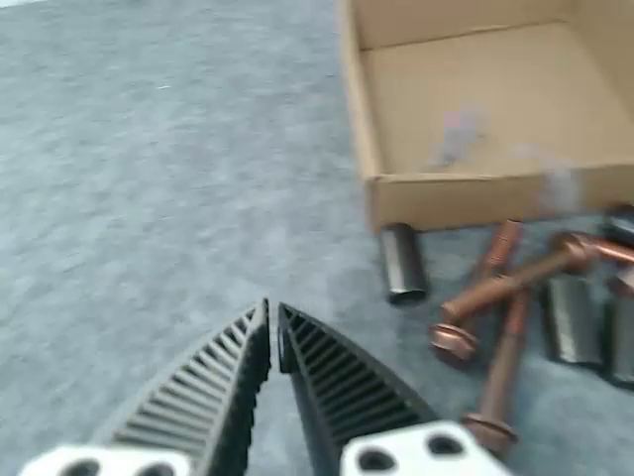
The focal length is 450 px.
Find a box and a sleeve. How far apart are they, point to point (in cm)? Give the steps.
Box: at (475, 193), depth ≈ 19.2 cm
Sleeve: at (401, 262), depth ≈ 18.7 cm
Difference in the image plane ≈ 4.4 cm
Depth difference = 19.2 - 18.7 = 0.5 cm
Straight-line distance = sqrt(difference in the image plane^2 + depth difference^2) = sqrt(4.4^2 + 0.5^2) = 4.4 cm
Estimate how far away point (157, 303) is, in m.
0.207
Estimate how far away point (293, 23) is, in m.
0.299
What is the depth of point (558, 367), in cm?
16.9
